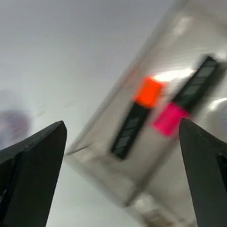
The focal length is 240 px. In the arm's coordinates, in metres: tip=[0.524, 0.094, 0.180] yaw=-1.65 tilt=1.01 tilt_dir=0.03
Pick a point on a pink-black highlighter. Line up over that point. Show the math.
Pink-black highlighter: at (171, 118)
Going straight down, the gripper lands at: (147, 125)
Offset right in the image ≈ 0.030 m
Offset up in the image ≈ 0.006 m
Image right, in the arm's axes = (cos(yaw), sin(yaw)) = (cos(-1.65), sin(-1.65)) = (-0.079, -0.997)
Image up, in the arm's axes = (-sin(yaw), cos(yaw)) = (0.997, -0.079)
Move = offset right × image right + offset up × image up = 0.030 × (-0.079, -0.997) + 0.006 × (0.997, -0.079) = (0.004, -0.030) m
Target = tip + move = (0.524, 0.094) + (0.004, -0.030) = (0.528, 0.064) m
Length of the move = √(0.004² + (-0.030)²) = 0.030 m
Already lined up (within 0.02 m)? 0.030 ≥ 0.02, so no
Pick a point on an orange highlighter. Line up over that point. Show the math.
Orange highlighter: at (147, 93)
Going straight down, the gripper lands at: (147, 125)
Offset right in the image ≈ 0.004 m
Offset up in the image ≈ 0.037 m
Image right, in the arm's axes = (cos(yaw), sin(yaw)) = (cos(-1.65), sin(-1.65)) = (-0.079, -0.997)
Image up, in the arm's axes = (-sin(yaw), cos(yaw)) = (0.997, -0.079)
Move = offset right × image right + offset up × image up = 0.004 × (-0.079, -0.997) + 0.037 × (0.997, -0.079) = (0.037, -0.007) m
Target = tip + move = (0.524, 0.094) + (0.037, -0.007) = (0.561, 0.087) m
Length of the move = √(0.037² + (-0.007)²) = 0.038 m
Already lined up (within 0.02 m)? 0.038 ≥ 0.02, so no
